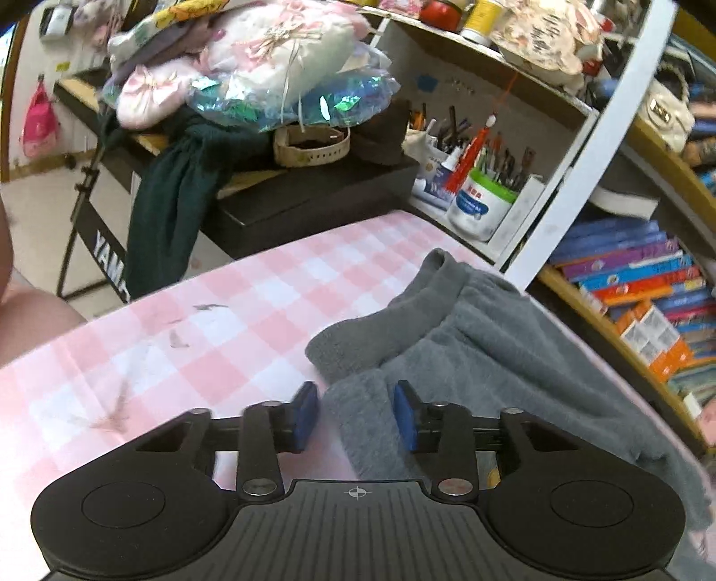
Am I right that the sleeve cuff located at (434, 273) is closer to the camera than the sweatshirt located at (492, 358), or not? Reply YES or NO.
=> NO
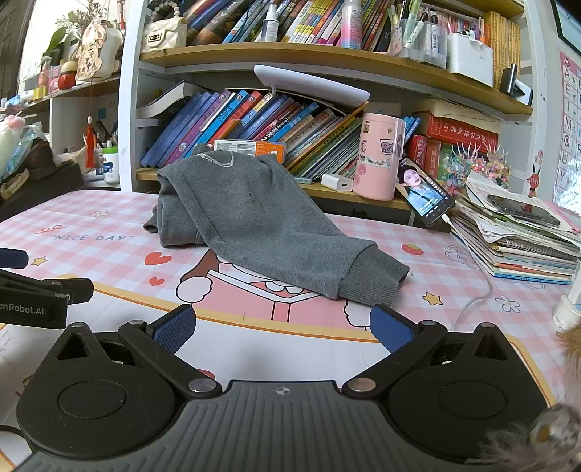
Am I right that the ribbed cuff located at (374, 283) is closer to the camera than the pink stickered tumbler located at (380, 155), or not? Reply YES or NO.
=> YES
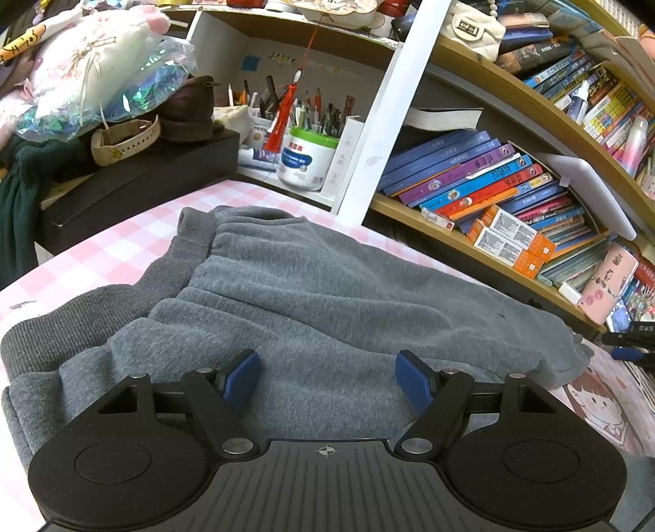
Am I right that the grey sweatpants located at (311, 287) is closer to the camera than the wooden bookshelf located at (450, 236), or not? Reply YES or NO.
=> YES
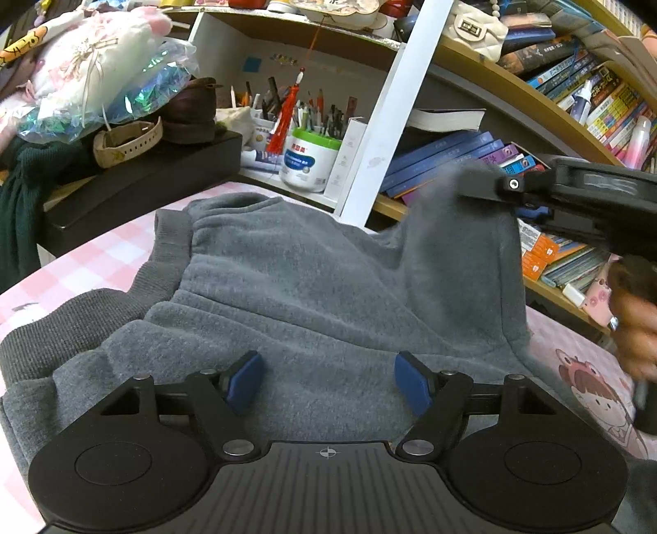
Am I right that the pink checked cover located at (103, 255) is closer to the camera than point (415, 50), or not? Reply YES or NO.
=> YES
